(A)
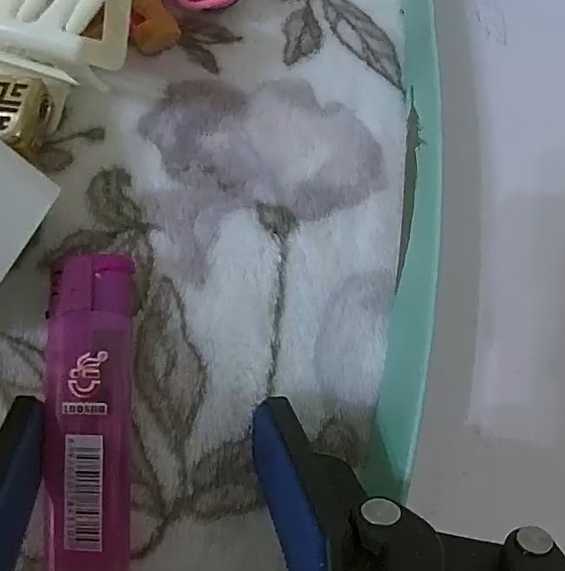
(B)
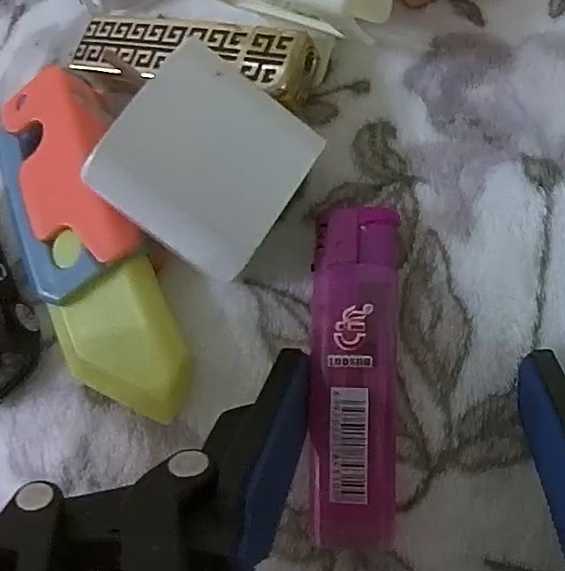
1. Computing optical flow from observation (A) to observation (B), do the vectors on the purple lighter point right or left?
right
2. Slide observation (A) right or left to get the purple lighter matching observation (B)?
right
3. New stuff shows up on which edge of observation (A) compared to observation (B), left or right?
right
